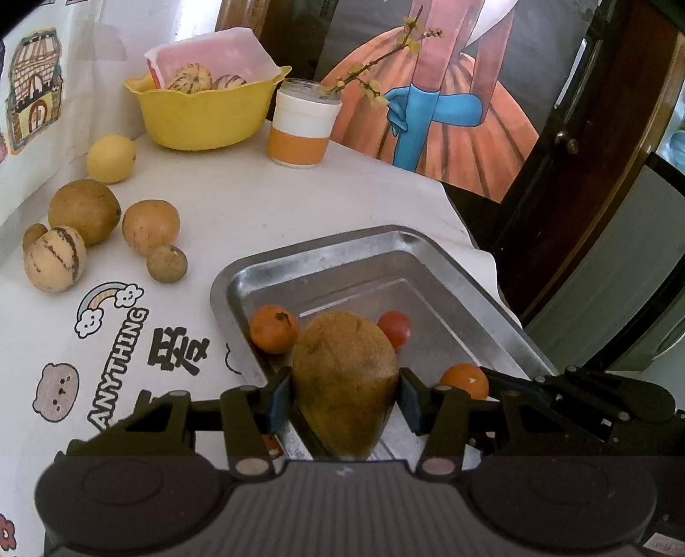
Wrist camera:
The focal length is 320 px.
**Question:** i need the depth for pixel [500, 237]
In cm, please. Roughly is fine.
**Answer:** around 91 centimeters

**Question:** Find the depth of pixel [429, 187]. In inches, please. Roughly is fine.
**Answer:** around 18 inches

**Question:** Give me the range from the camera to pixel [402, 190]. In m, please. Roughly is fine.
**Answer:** around 0.42 meters

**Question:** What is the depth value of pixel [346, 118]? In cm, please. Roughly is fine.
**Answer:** around 66 centimeters

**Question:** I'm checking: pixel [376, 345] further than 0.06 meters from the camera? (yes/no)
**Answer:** yes

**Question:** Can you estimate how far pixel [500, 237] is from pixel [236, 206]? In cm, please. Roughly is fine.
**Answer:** around 87 centimeters

